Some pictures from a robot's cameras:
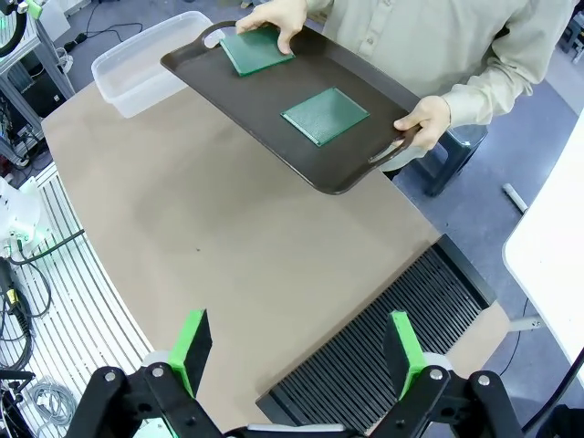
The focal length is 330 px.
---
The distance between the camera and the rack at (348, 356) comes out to 559 mm.
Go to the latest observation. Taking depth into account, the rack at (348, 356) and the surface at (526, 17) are 679 mm apart.
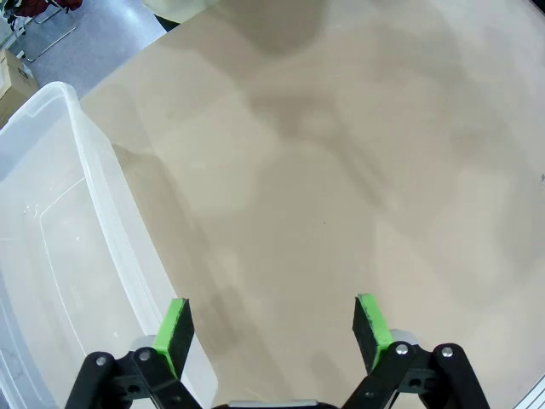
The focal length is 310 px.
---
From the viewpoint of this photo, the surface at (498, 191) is 246 mm away.
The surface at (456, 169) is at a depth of 255 mm.
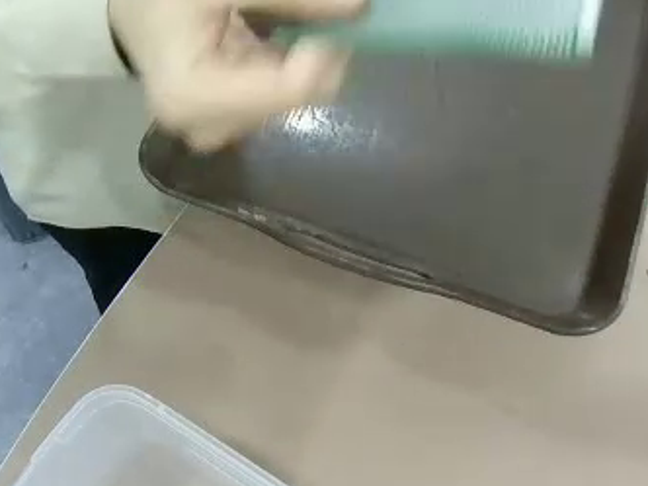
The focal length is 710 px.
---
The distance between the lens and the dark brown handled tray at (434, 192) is 448 mm.
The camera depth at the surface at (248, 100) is 290 mm.
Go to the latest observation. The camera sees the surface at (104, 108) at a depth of 584 mm.
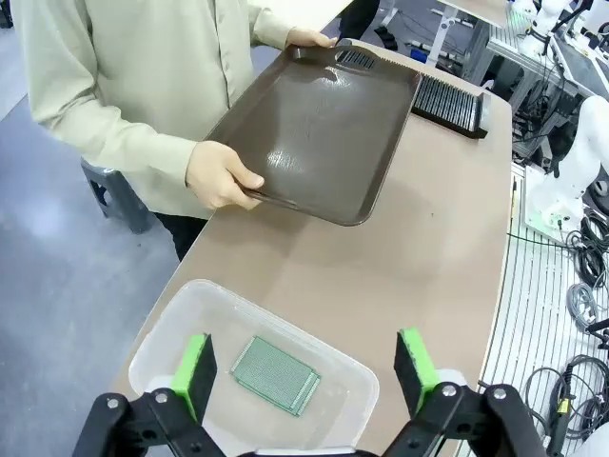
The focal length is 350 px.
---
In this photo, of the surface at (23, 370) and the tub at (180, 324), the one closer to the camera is the tub at (180, 324).
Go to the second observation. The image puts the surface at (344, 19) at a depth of 300 mm.
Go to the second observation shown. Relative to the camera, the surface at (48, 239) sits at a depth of 292 mm.
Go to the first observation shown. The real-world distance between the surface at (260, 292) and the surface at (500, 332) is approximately 527 mm.
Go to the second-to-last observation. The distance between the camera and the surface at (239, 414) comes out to 552 mm.
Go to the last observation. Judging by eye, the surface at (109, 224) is 1611 mm from the camera.
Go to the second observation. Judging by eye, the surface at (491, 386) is 211 mm from the camera.
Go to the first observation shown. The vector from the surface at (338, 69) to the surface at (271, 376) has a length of 564 mm.
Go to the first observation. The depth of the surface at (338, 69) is 539 mm.
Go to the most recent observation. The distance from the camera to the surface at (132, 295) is 1450 mm.
